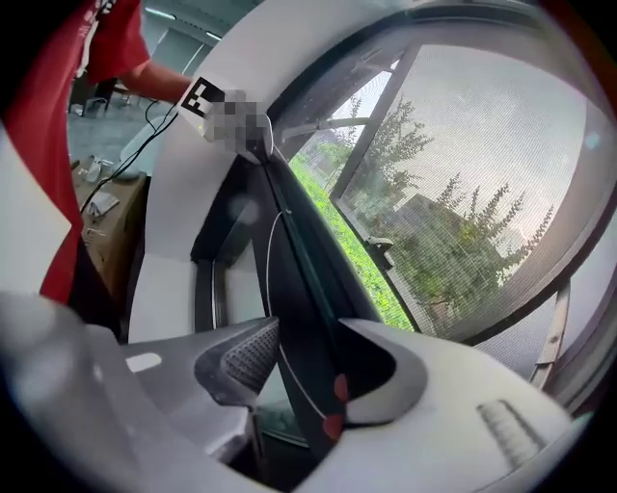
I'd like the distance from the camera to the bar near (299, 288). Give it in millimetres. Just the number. 122
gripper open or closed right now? The gripper is open, with a gap between its two jaws.
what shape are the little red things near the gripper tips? They're small and roughly oval.
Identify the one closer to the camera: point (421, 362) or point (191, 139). point (421, 362)
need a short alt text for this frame Fisheye wrist-camera view of a gripper by a window, with a person in a red shirt off to the left.
